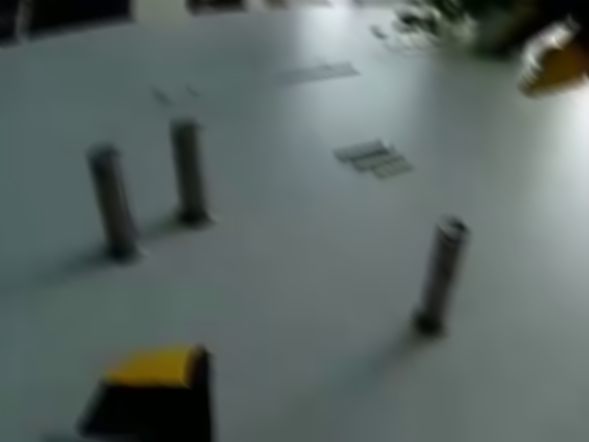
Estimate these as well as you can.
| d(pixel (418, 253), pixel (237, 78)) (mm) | 381 |
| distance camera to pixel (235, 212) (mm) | 300 |
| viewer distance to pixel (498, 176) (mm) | 350 |
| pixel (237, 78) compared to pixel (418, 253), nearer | pixel (418, 253) |
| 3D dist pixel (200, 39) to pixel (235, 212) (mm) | 545 |
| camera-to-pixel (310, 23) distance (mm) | 910 |
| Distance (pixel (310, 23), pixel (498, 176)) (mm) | 710 |
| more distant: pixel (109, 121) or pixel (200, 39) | pixel (200, 39) |
